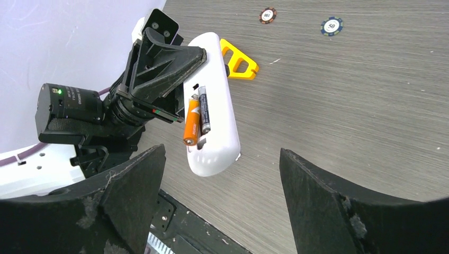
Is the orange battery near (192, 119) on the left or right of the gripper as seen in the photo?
left
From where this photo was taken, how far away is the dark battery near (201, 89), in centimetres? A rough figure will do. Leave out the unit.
19
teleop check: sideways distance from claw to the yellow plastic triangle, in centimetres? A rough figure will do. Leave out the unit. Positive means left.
-3
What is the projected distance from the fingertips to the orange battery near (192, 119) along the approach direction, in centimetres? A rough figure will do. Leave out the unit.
3
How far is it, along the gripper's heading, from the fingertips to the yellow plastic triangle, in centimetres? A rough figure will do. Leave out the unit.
37
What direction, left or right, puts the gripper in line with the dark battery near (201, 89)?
left
